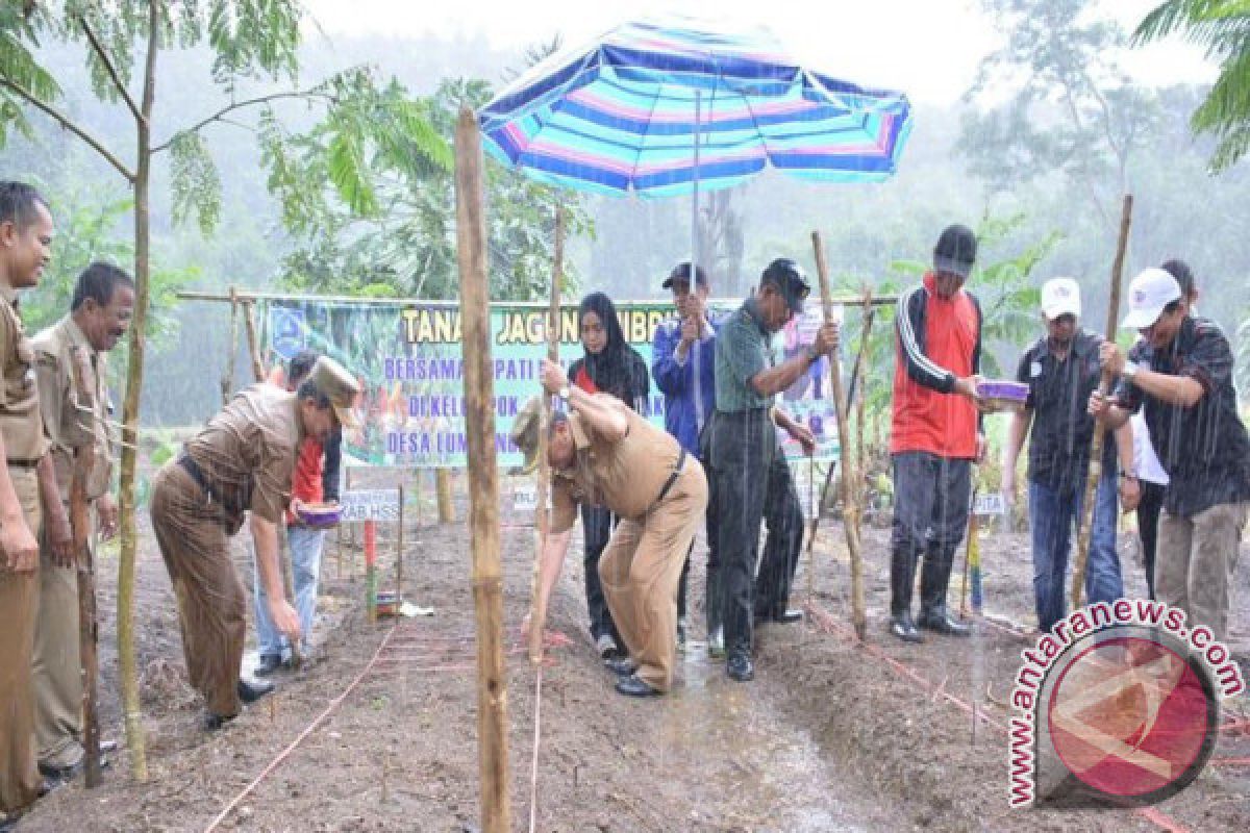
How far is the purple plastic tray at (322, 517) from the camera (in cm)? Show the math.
Endpoints: (298, 516), (340, 516)
Real span ≈ 22.4 cm
Span in pixels = 340 - 298 = 42 px
Focal length ≈ 980 px
Depth = focal length * real span / span in pixels = 980 * 22.4 / 42 = 522.7 cm
